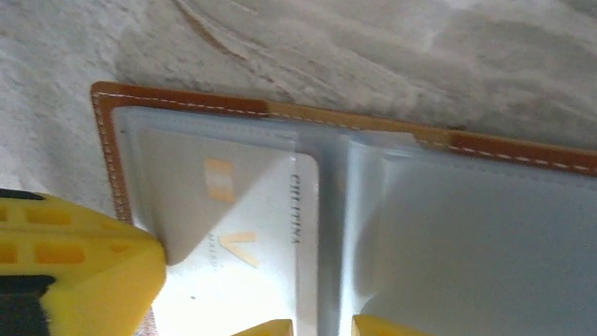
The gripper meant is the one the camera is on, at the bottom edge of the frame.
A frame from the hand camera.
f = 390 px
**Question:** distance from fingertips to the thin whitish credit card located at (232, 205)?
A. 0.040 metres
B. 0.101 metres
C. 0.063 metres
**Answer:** A.

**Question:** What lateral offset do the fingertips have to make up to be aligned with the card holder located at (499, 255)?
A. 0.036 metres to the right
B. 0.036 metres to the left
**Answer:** A.

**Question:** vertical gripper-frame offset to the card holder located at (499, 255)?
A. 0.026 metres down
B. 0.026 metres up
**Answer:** B.

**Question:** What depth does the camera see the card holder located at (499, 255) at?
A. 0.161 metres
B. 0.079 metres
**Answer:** B.

